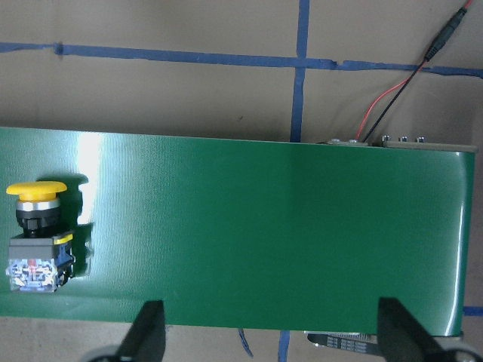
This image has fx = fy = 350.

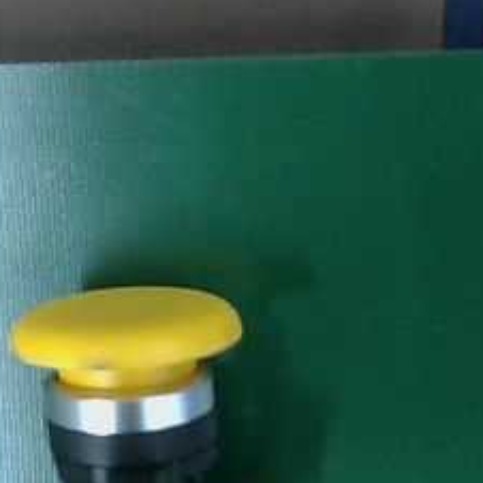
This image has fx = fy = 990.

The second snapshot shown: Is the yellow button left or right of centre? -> left
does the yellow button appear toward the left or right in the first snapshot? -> left
